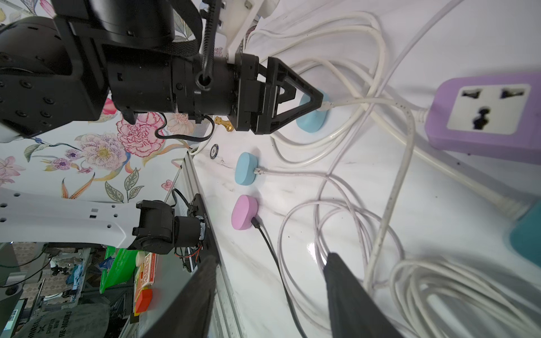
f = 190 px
If the hand keeps moving straight where it points, how far until the fingertips are level with the power strip near 483,119? Measure in meters. Just the number. Answer: 0.073
The power strip near 483,119 — how much sideways and how much up or down to line up? Measure in meters. Just the number. Positive means right and down. Answer: 0.157, -0.053
